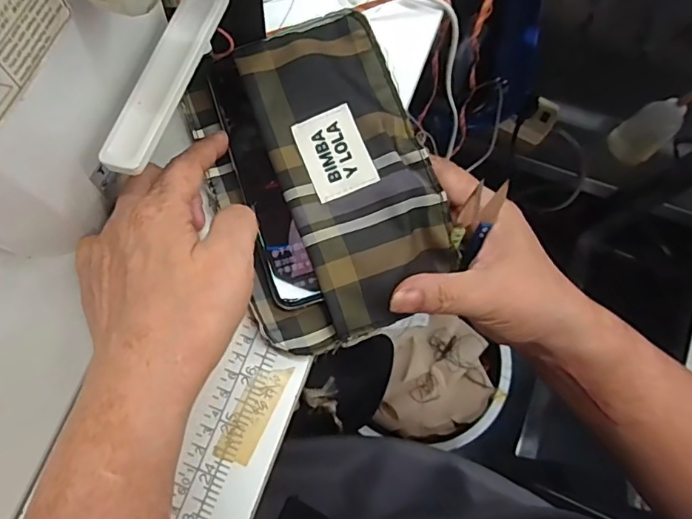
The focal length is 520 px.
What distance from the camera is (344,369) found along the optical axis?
483mm

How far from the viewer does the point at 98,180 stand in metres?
0.255

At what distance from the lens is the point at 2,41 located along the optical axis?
0.532ft

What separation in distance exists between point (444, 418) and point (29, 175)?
0.683 meters

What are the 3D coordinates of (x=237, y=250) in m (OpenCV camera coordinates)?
(-0.048, -0.004, 0.219)

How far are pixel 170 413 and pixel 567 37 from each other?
100.6cm

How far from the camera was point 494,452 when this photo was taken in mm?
996

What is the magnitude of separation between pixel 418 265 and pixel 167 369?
15.8 cm

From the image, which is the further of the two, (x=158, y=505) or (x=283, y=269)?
(x=283, y=269)

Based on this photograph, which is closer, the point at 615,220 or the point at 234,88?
the point at 234,88

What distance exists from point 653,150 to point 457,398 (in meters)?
0.496

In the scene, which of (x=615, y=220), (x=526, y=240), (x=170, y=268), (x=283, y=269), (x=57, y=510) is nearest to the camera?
(x=57, y=510)

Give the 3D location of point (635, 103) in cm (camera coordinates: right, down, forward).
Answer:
(51.9, -28.7, 100.9)

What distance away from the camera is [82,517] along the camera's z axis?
6.79 inches

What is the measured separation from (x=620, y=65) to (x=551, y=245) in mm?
339

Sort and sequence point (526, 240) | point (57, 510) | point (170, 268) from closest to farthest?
point (57, 510)
point (170, 268)
point (526, 240)

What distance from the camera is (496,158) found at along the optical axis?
86.2 cm

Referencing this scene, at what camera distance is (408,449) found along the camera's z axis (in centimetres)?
45.8

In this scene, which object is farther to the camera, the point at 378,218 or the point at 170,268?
the point at 378,218

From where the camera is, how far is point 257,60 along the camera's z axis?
1.007 feet

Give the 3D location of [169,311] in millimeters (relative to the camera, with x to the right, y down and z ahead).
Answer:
(-71, 21, 200)

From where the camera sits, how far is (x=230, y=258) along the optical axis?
8.43 inches

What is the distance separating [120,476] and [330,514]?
274 millimetres
